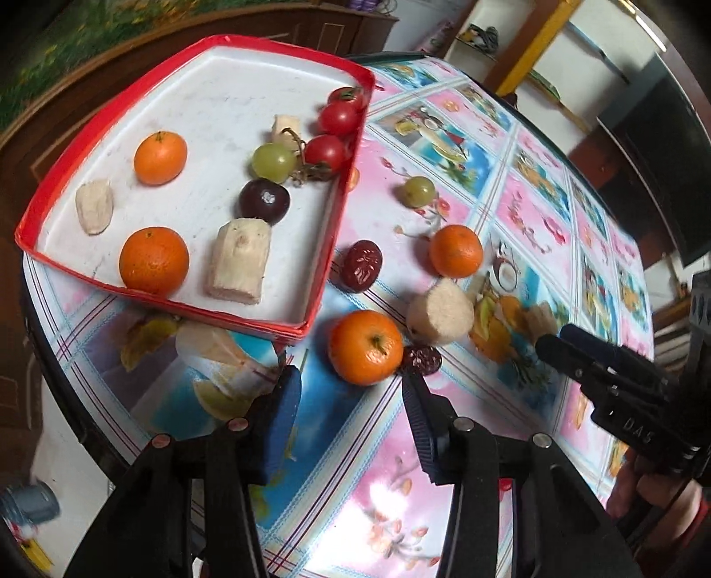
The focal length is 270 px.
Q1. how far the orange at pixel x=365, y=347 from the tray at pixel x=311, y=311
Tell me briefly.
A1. Roughly 2.7 centimeters in a straight line.

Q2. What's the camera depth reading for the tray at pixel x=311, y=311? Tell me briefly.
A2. I'd estimate 10.9 centimeters.

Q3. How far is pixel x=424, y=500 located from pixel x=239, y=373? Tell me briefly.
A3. 11.5 centimeters

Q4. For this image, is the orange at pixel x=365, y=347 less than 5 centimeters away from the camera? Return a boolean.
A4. false

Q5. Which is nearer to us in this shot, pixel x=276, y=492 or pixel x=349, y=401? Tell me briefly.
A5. Pixel x=276, y=492, I think.

